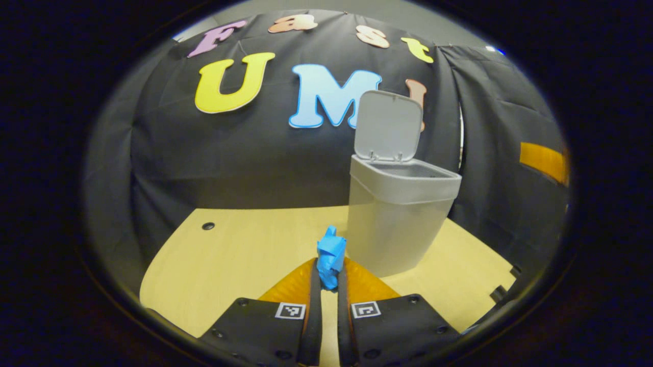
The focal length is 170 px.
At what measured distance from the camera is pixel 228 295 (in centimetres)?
22.3

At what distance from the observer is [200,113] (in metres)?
0.439

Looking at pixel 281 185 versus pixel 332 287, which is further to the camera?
pixel 281 185

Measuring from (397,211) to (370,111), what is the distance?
0.963 feet

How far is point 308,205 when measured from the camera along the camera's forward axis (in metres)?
0.746

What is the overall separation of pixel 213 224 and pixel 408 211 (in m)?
0.634

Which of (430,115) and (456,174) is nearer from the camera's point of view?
(456,174)

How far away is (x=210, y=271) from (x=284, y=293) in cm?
36.6

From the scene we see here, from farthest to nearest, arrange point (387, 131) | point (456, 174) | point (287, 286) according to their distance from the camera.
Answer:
point (387, 131) > point (456, 174) > point (287, 286)

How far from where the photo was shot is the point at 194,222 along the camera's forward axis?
0.484 m

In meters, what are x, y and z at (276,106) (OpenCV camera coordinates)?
(-0.188, -0.347, 0.524)

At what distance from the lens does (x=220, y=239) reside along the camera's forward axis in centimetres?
42.5

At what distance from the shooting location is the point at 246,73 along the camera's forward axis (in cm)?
42.5

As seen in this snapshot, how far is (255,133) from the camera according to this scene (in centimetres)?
54.8

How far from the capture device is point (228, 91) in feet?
1.455

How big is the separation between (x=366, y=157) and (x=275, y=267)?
40.5cm

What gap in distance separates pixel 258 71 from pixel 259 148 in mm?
367

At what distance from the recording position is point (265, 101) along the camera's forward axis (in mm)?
502

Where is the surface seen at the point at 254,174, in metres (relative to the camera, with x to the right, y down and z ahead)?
(-0.293, -0.062, 0.617)

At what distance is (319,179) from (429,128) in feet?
2.299

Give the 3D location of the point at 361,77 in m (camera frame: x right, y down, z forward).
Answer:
(0.155, -0.542, 0.541)

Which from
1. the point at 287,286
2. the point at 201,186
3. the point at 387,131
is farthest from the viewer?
the point at 201,186

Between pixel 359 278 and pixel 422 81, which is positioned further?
pixel 422 81
